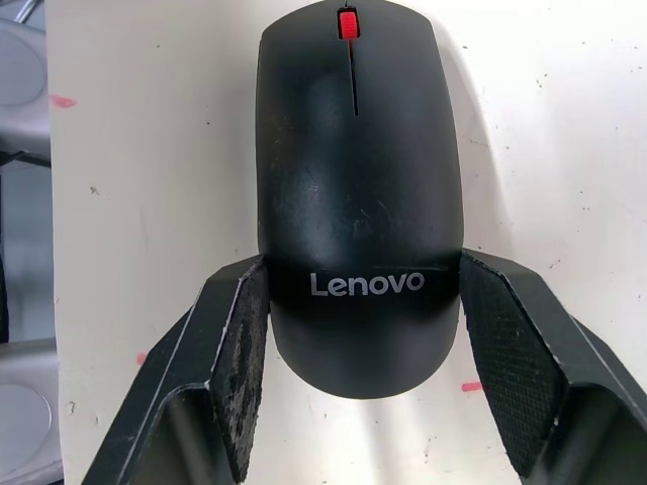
Measure the straight-line distance from the point at (321,255) to the mouse cover located at (356,343). 0.8 inches
Could you work out the distance between the point at (221,206) and the point at (270,167)? 1.6 inches
Compare the depth of the point at (221,206) and the point at (321,255); which is closer to the camera? the point at (321,255)
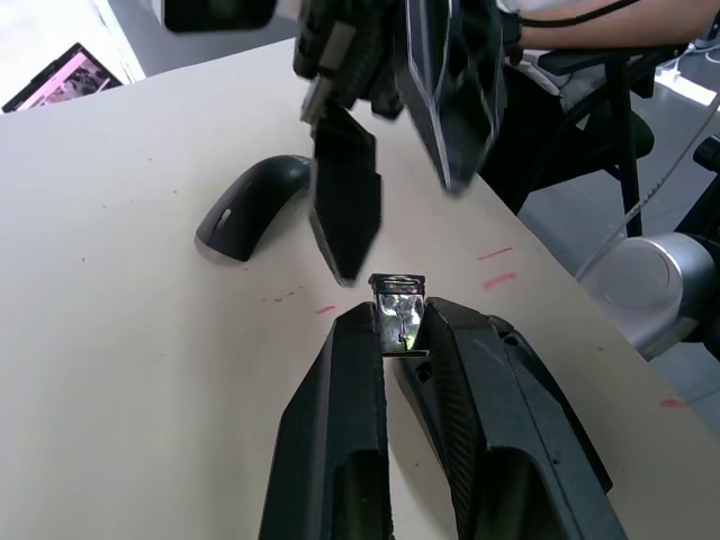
Measure the straight-line distance from the receiver located at (396,302) to the point at (572,307). 6.6 inches
Could you work out the distance between the point at (74,267) and the point at (439,390)? 13.4 inches
Compare the depth of the receiver located at (396,302) and the point at (294,264); which is closer to the camera? the receiver located at (396,302)
